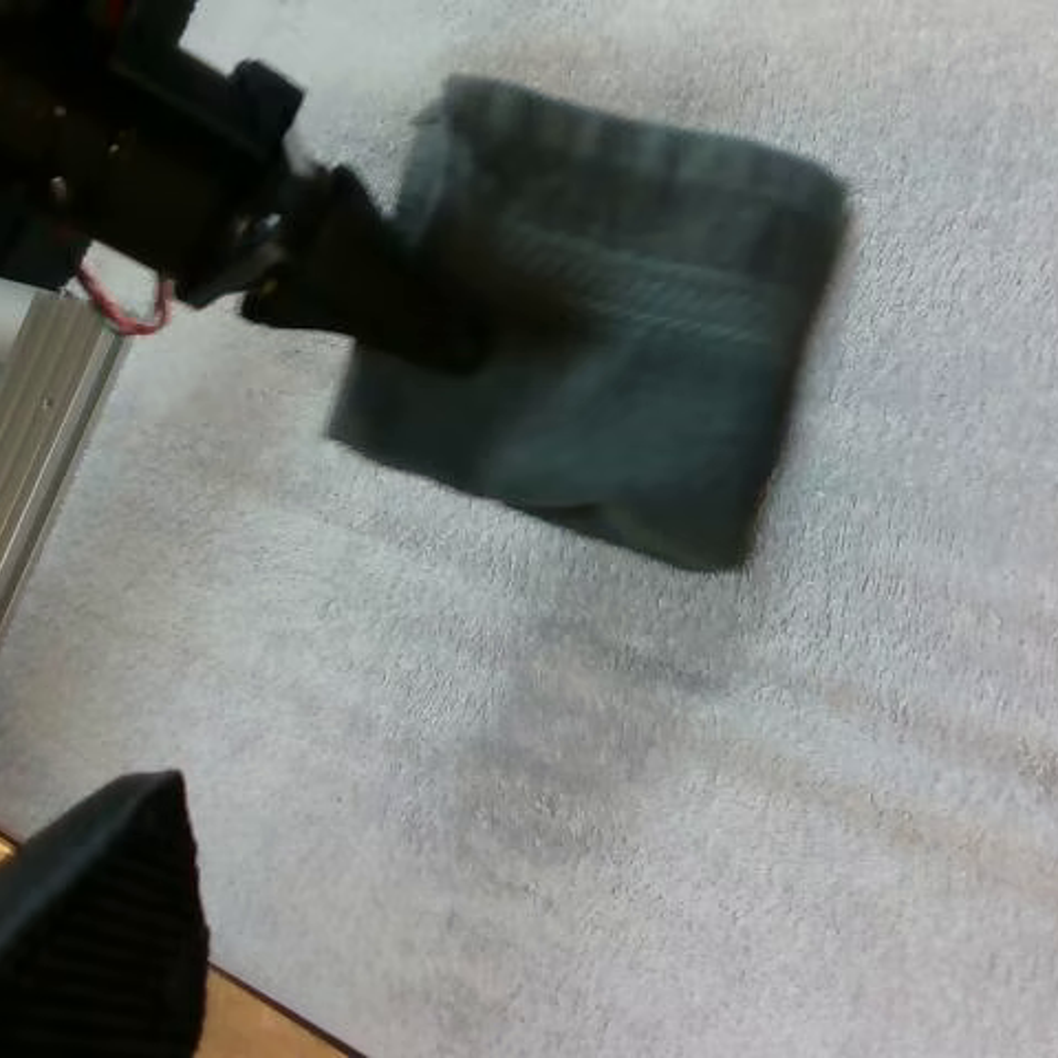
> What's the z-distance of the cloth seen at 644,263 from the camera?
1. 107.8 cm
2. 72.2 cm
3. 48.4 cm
3
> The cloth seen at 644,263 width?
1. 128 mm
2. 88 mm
1
